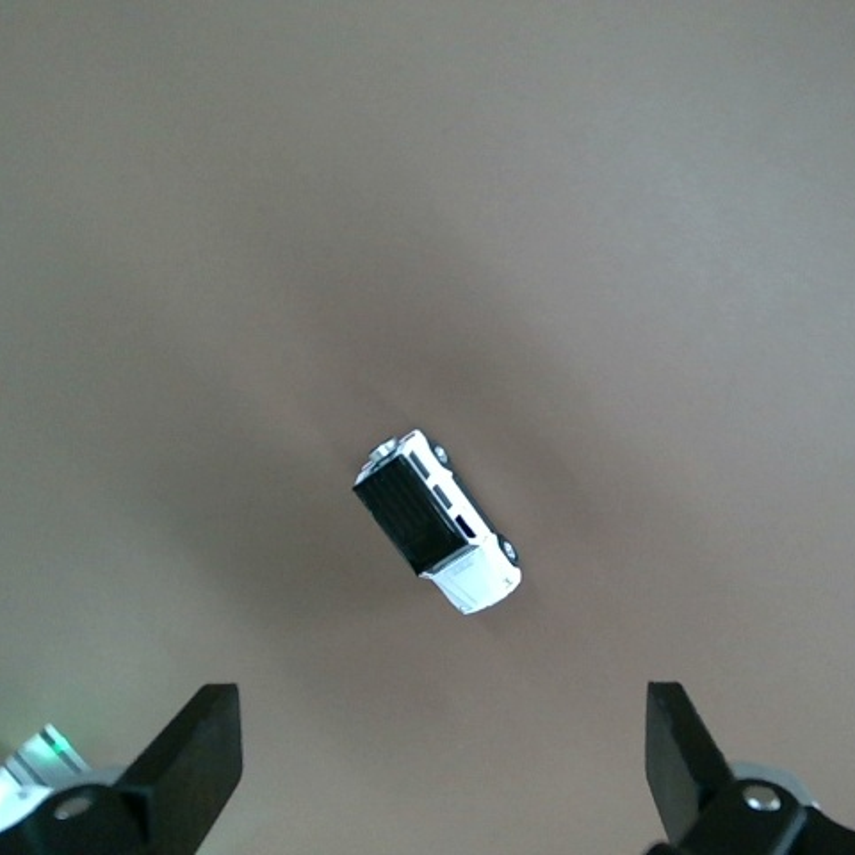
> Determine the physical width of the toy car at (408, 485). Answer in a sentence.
I'd put it at 57 millimetres.
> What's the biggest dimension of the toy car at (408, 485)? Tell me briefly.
126 millimetres.
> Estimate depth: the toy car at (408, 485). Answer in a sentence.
The camera is 429 millimetres from the toy car at (408, 485).
